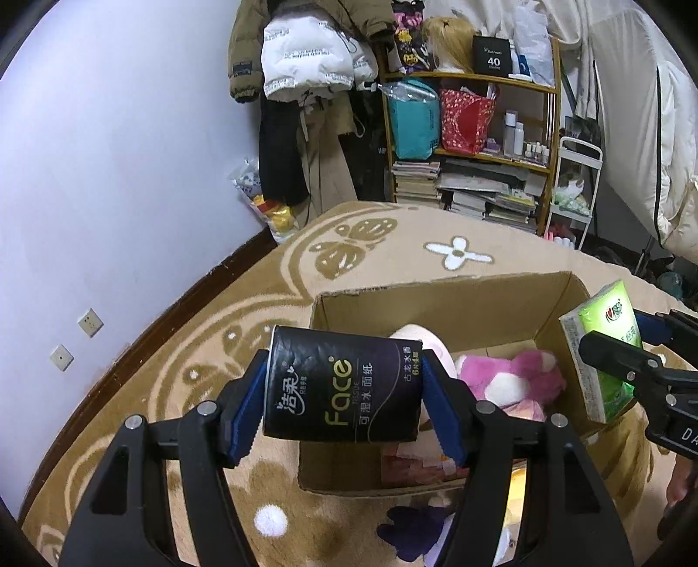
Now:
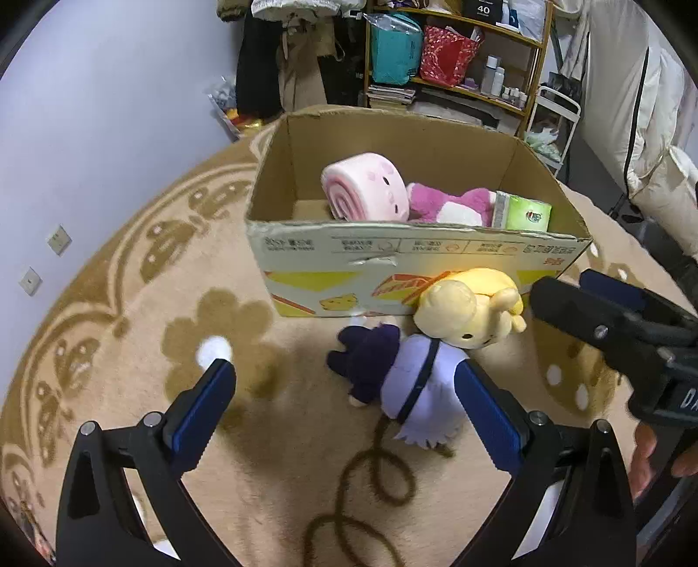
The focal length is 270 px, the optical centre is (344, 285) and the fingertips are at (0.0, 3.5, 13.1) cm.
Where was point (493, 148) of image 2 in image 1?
[542, 291]
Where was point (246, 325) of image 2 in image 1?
[299, 499]
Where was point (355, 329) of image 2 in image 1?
[403, 511]
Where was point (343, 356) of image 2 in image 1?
[392, 533]
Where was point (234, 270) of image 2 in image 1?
[281, 443]
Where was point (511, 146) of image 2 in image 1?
[561, 285]
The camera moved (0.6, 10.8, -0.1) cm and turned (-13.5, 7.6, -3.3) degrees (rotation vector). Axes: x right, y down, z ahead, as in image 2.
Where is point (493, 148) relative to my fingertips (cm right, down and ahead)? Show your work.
Same point in image 1: (542, 291)
Lens distortion: too large to triangulate
Depth ≈ 22.3 cm
Right of the camera ≈ 15.4 cm
Down from the camera ≈ -14.3 cm
Offset = (right, down, depth) − fingertips = (15.4, -14.3, 22.3) − (0.0, 3.5, 13.1) = (15.4, -17.8, 9.2) cm
Is that point where the fingertips would close? no
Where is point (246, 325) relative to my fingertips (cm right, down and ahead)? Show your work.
Same point in image 1: (299, 499)
Lens distortion: too large to triangulate
Depth ≈ 21.5 cm
Right of the camera ≈ -8.3 cm
Down from the camera ≈ 3.4 cm
Offset = (right, down, depth) − fingertips = (-8.3, 3.4, 21.5) − (0.0, 3.5, 13.1) = (-8.3, -0.1, 8.4) cm
Is that point where the fingertips would close? no
